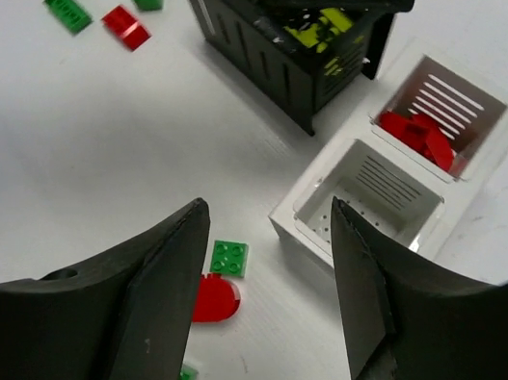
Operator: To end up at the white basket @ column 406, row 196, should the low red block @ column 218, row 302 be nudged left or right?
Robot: right
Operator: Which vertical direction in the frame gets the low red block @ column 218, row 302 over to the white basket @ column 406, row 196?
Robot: up
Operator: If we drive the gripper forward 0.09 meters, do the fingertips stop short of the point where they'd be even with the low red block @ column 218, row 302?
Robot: no
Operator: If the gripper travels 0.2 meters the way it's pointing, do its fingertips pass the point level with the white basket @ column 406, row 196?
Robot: yes
